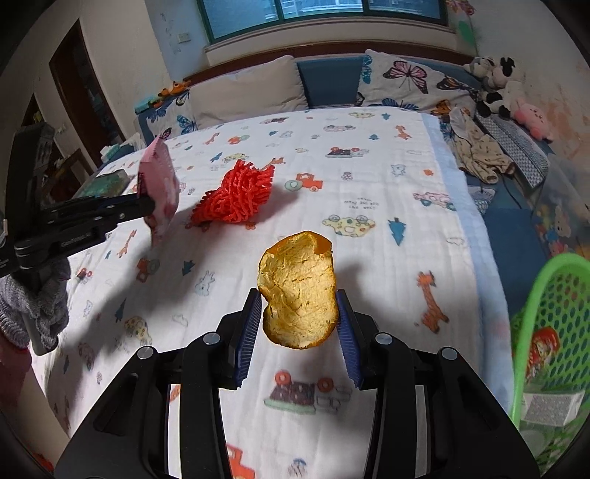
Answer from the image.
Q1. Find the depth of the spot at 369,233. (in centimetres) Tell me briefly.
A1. It's roughly 19.9cm from the lens.

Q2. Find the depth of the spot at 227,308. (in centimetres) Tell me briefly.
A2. It's roughly 17.6cm from the lens.

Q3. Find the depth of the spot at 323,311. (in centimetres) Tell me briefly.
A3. It's roughly 10.6cm from the lens.

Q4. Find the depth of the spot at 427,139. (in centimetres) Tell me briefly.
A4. It's roughly 28.9cm from the lens.

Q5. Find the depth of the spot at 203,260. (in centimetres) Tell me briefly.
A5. It's roughly 21.5cm from the lens.

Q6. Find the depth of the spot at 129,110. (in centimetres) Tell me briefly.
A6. It's roughly 126.7cm from the lens.

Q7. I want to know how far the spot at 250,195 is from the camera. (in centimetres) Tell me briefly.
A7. Around 20.7cm.

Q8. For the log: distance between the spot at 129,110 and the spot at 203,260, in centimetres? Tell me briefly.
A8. 197.1cm

